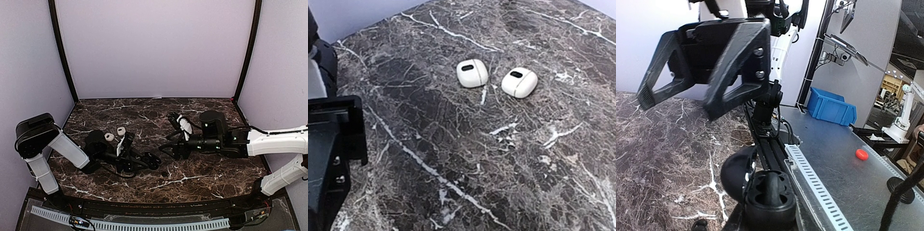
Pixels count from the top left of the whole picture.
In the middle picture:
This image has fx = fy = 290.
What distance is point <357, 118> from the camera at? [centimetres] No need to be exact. 18 cm
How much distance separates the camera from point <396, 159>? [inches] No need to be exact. 14 in
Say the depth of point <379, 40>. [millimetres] 566 mm
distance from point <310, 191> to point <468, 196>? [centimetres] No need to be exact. 21 cm
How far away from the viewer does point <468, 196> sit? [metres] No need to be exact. 0.32 m
